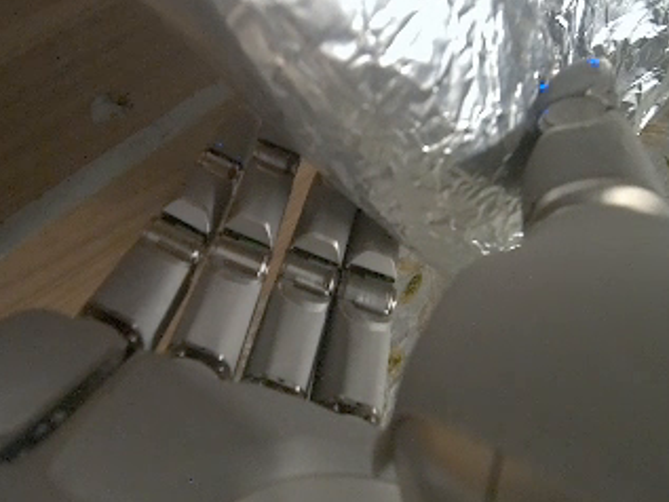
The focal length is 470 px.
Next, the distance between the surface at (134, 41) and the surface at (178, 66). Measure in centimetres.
About 3.3 centimetres, straight-line.
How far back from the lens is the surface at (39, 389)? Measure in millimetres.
The camera is 61 millimetres from the surface at (39, 389).
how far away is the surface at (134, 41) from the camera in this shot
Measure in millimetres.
It's 233 millimetres away.
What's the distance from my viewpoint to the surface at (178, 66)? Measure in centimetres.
Approximately 26.3 centimetres.
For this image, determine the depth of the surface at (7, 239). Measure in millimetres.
I'd say 236 millimetres.
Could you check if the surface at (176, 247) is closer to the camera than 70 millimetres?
No
